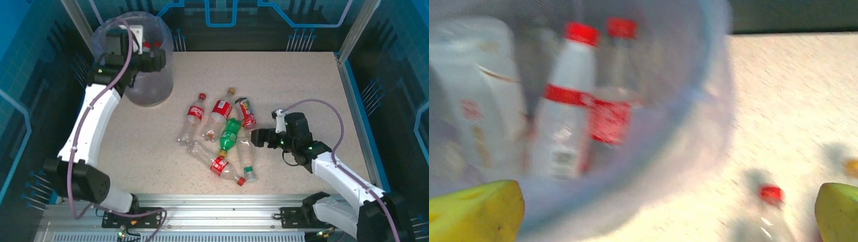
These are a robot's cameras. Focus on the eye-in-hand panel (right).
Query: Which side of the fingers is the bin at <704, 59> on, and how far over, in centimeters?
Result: right 1.9 centimeters
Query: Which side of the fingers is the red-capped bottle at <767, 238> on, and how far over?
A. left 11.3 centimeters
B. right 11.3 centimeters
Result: B. right 11.3 centimeters
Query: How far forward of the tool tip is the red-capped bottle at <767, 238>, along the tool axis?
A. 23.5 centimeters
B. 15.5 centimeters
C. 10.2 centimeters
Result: B. 15.5 centimeters
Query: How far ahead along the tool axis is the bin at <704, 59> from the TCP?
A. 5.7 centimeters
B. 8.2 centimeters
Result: B. 8.2 centimeters
